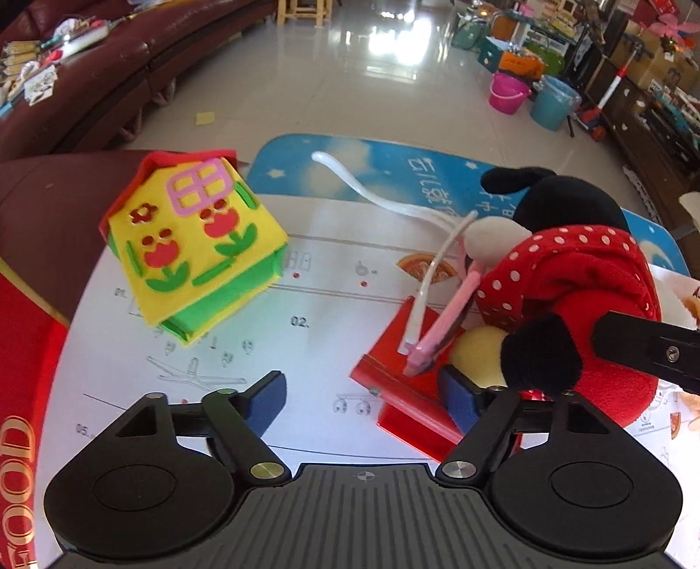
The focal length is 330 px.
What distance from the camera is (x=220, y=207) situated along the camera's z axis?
15.5 cm

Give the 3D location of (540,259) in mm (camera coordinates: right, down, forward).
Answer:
(77, -17, 127)

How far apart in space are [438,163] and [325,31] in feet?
7.099

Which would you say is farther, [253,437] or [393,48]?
[393,48]

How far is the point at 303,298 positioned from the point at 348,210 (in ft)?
0.264

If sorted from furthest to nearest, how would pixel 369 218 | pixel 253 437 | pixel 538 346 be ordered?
pixel 369 218, pixel 538 346, pixel 253 437

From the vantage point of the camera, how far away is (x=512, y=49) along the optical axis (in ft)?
4.918

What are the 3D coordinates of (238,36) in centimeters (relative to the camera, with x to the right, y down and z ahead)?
(-78.9, -164.8, 144.5)

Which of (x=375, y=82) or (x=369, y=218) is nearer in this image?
(x=369, y=218)

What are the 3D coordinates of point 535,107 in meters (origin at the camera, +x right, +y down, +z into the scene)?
(0.893, -0.991, 1.319)

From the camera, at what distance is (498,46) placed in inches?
58.10

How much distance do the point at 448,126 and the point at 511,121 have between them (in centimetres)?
42.9

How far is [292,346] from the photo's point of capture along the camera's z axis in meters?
0.190

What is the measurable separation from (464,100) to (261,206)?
5.238 ft

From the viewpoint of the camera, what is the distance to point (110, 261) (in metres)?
0.193

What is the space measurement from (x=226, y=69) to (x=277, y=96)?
18.62 inches

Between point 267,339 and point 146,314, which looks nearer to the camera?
point 146,314

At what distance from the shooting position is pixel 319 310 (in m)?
0.203

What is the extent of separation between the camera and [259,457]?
0.064m

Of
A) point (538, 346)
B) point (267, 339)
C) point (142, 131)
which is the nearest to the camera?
point (538, 346)

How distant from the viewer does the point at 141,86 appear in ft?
2.685

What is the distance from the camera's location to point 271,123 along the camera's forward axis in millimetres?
1047
